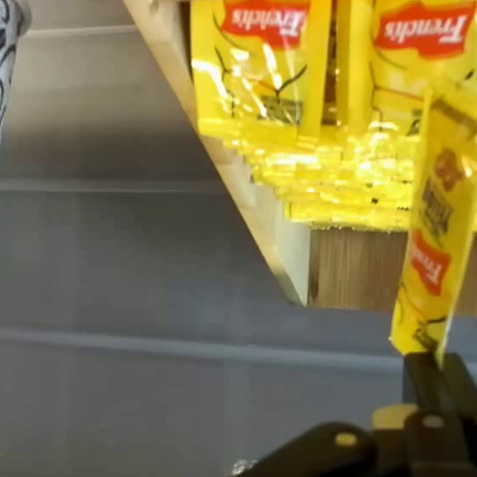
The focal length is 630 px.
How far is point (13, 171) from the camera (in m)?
0.431
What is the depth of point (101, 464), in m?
0.411
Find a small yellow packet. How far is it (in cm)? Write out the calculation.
Position in the image: (256, 37)
Opposite edges: (193, 73), (326, 73)
Apparent size = 326 - 193 = 133 px
True size: about 3.8 cm
Depth = focal length * true size / apparent size = 630 * 3.8 / 133 = 18.0 cm
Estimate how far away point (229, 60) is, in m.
0.177
